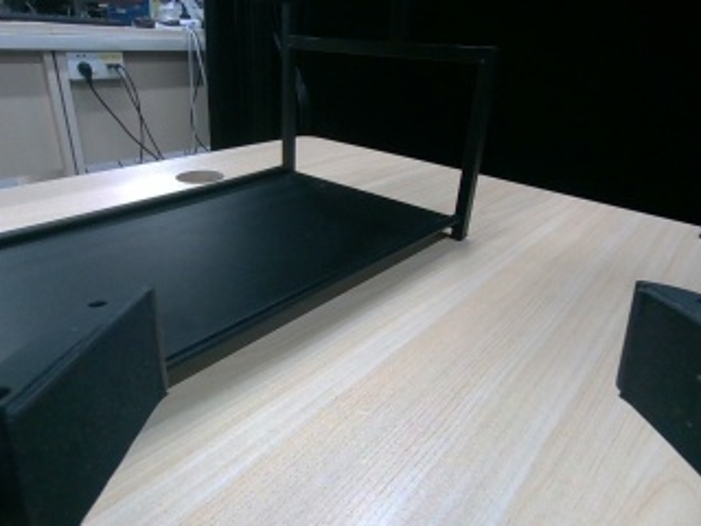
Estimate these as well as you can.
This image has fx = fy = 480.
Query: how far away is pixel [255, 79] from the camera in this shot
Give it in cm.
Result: 153.9 centimeters
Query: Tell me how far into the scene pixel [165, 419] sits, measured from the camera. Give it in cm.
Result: 20.1 centimeters
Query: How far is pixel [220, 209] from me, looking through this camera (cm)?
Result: 40.2 centimeters
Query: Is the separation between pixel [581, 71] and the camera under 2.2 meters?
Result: yes
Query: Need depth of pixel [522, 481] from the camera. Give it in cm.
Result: 18.5 centimeters
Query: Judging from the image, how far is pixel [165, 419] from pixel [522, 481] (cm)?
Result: 14.8 centimeters
